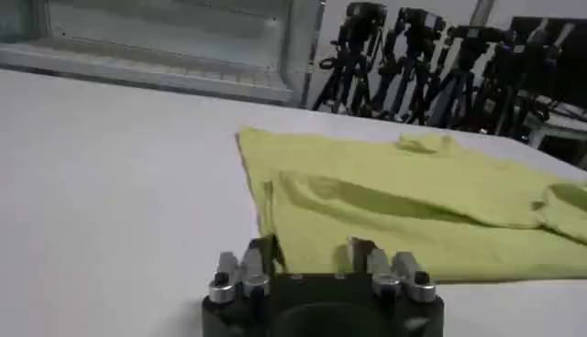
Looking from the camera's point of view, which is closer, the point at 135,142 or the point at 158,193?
the point at 158,193

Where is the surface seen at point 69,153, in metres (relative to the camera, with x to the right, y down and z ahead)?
(-0.226, -0.019, 0.301)

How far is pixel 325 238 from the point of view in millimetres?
249

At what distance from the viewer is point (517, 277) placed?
9.94 inches

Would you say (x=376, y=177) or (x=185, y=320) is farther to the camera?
(x=376, y=177)

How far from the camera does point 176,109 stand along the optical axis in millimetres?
478

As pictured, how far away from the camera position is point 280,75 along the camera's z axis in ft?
4.140

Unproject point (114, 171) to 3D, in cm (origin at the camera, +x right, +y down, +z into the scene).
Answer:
(-17.1, -0.1, 28.5)

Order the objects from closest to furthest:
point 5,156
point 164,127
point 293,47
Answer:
point 5,156 → point 164,127 → point 293,47

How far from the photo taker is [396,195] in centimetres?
31.5

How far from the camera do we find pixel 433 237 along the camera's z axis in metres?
0.275

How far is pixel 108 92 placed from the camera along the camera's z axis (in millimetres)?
494

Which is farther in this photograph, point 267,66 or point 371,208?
point 267,66

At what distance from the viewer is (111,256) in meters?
0.195

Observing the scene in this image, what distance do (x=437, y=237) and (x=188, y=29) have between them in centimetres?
129.1

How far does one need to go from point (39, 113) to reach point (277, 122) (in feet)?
1.053

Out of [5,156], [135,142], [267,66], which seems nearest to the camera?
[5,156]

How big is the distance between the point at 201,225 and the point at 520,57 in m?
1.642

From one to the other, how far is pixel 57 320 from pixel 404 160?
427mm

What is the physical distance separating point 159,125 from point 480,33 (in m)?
1.363

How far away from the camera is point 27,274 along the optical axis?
0.564 ft

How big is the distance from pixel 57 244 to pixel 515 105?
1.673m

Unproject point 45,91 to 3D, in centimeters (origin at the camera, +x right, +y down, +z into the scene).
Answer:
(-36.9, -12.1, 44.4)
